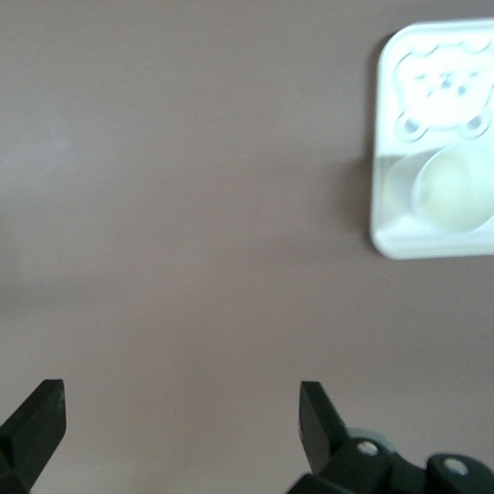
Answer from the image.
The lateral move that lines the hand up with the cream bear tray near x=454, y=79 is 24.8 centimeters right.
The forward offset of the cup from the gripper's fingertips along the gripper's axis is 23.6 centimeters.
Aligning the TCP with the cup requires a shift to the right.
To be level with the cream bear tray, the gripper must still advance 23.5 centimeters.
